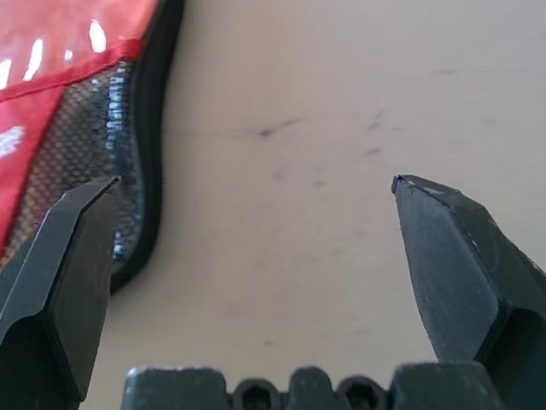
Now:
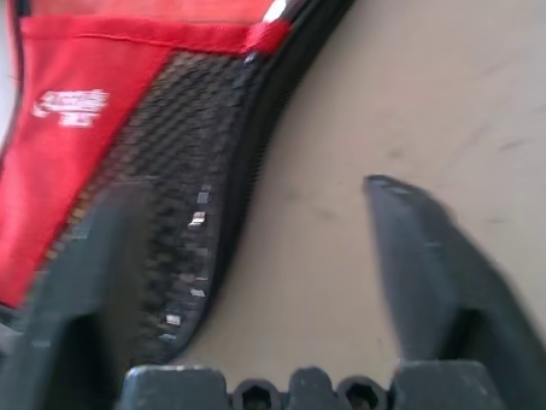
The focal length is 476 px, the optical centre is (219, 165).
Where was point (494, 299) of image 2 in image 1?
on the gripper
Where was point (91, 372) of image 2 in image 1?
on the gripper
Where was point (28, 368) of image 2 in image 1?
on the gripper
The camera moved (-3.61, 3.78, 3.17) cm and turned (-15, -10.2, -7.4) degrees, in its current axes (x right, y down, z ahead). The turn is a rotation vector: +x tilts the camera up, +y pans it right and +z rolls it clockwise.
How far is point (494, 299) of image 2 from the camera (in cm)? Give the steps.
Match in image 1: it moves with the camera, so can't triangulate
Depth ≈ 8.2 cm
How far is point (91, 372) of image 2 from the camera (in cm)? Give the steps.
Match in image 1: it moves with the camera, so can't triangulate
Depth ≈ 8.7 cm
